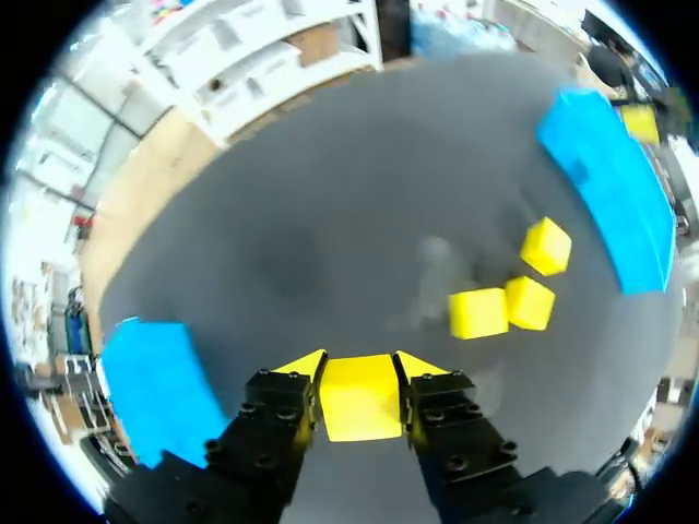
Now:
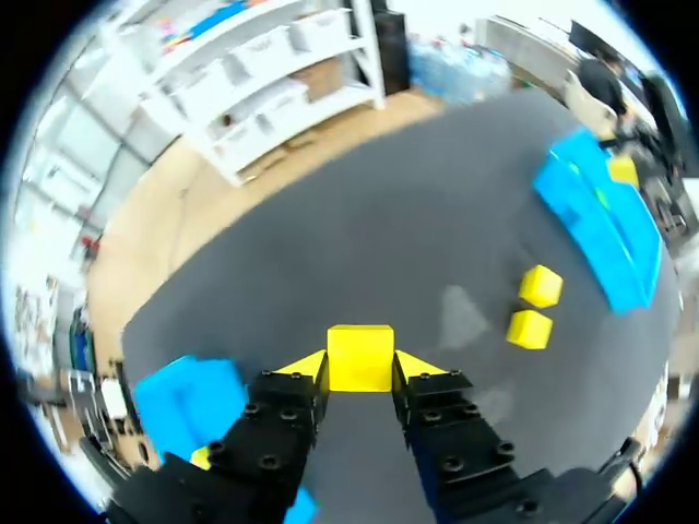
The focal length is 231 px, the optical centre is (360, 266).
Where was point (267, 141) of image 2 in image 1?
[257, 105]
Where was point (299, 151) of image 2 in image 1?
[291, 114]
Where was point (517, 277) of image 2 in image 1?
[517, 234]
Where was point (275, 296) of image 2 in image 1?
[228, 248]
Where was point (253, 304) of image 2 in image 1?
[207, 258]
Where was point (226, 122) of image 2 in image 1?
[215, 87]
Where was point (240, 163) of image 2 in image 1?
[230, 128]
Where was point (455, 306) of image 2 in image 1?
[438, 262]
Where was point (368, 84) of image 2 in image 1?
[366, 50]
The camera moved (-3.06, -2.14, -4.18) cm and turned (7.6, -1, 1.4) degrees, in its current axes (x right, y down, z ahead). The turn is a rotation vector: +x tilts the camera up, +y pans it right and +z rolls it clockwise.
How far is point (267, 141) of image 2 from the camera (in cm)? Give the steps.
Same point in image 1: (257, 105)
Lens distortion: too large to triangulate
Depth by eye ≈ 114.0 cm
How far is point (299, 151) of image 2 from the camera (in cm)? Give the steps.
Same point in image 1: (291, 114)
Lens distortion: too large to triangulate
Depth by eye ≈ 126.2 cm
